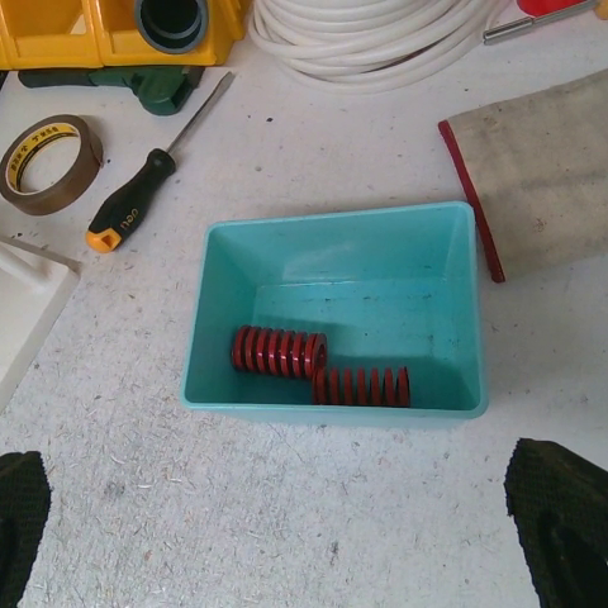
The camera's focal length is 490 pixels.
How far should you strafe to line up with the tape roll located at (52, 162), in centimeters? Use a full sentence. The left-right offset of the tape roll located at (52, 162) with respect to the end effector is 20.6 centimeters to the left.
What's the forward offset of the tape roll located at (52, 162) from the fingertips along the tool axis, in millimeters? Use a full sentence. The forward offset of the tape roll located at (52, 162) from the gripper's fingertips along the gripper's pointing direction is 397 millimeters.
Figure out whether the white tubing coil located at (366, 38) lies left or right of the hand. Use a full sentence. Relative to the end effector, the white tubing coil located at (366, 38) falls on the right.
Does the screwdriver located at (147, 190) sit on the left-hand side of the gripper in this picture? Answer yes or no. Yes
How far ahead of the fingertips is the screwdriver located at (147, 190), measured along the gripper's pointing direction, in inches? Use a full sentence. The fingertips would come level with the screwdriver located at (147, 190) after a forward move of 12.5 inches.
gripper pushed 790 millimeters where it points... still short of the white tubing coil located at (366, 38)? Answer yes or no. No
